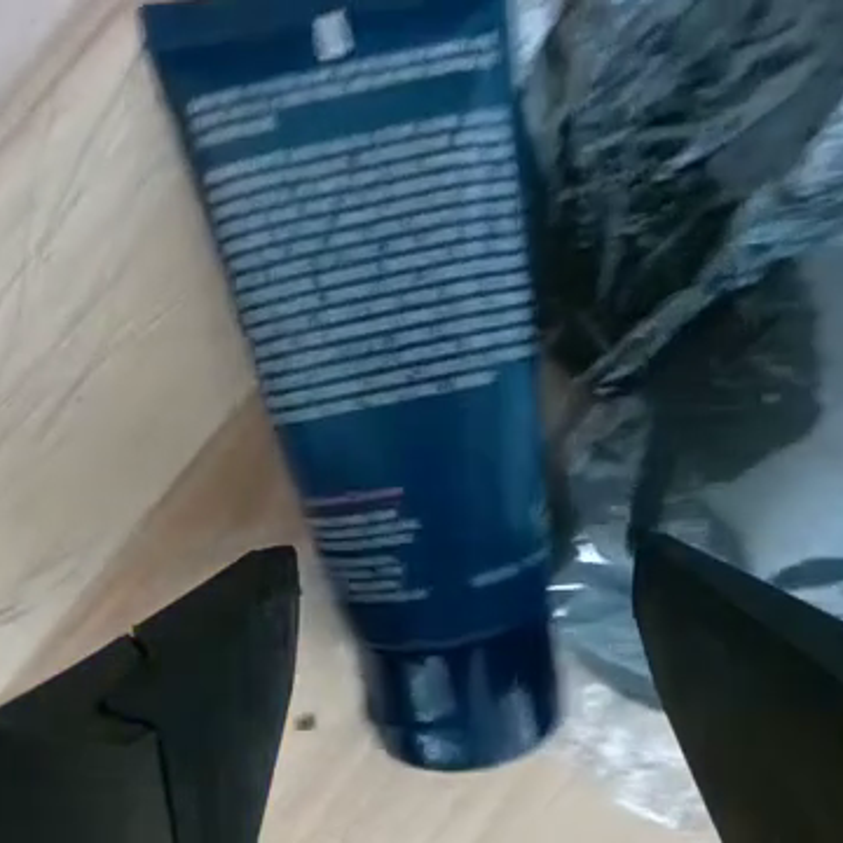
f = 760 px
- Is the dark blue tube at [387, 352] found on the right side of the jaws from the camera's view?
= Nope
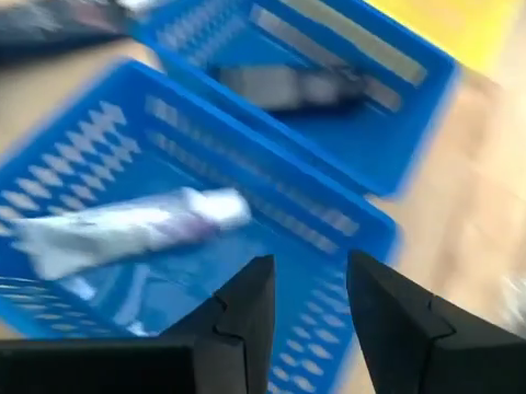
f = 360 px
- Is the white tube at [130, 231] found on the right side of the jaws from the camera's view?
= Nope
